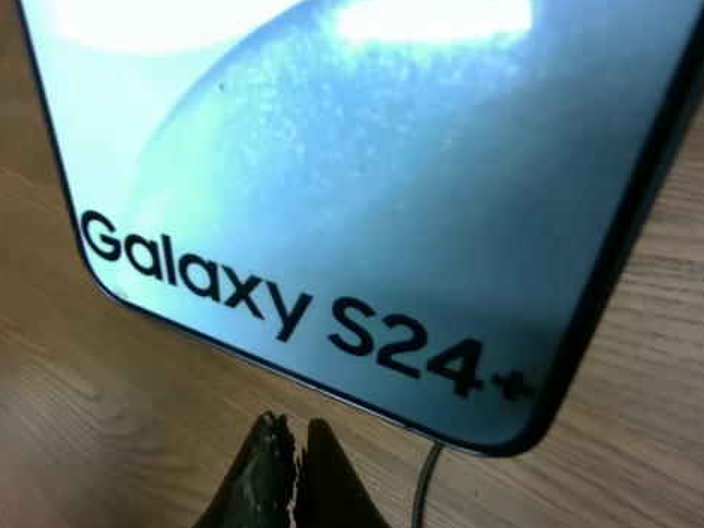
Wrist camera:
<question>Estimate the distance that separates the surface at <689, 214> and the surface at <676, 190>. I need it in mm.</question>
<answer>Looks like 15 mm.</answer>
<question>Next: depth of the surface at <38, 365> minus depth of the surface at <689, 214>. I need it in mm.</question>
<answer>207 mm more distance.</answer>
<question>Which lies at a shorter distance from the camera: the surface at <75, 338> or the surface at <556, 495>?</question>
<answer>the surface at <556, 495></answer>
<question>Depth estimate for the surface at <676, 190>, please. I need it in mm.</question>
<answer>Close to 280 mm.</answer>
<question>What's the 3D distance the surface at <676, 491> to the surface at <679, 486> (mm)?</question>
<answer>Estimated: 3 mm.</answer>
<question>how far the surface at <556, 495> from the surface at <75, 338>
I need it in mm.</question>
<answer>About 437 mm apart.</answer>
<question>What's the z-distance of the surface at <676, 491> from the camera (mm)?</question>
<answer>Approximately 254 mm.</answer>
